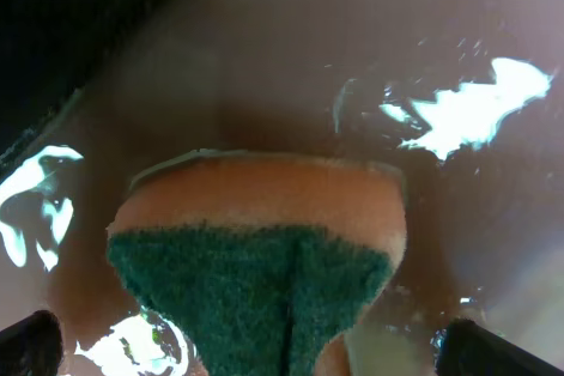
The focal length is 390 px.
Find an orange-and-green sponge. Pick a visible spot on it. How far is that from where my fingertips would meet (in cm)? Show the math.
Where the fingertips would meet: at (245, 334), depth ≈ 9.5 cm
Orange-and-green sponge: at (260, 267), depth ≈ 7.3 cm
Ahead = object depth - fingertip depth = 7.3 - 9.5 = -2.2 cm
Right of the fingertips ≈ 0.3 cm
Down from the fingertips ≈ -2.0 cm
Distance = sqrt(ahead^2 + right^2 + down^2) = sqrt((-2.2)^2 + 0.3^2 + (-2.0)^2) = 3.0 cm
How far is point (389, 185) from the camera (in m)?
0.082
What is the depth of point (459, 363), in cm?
8.6
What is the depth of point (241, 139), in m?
0.082
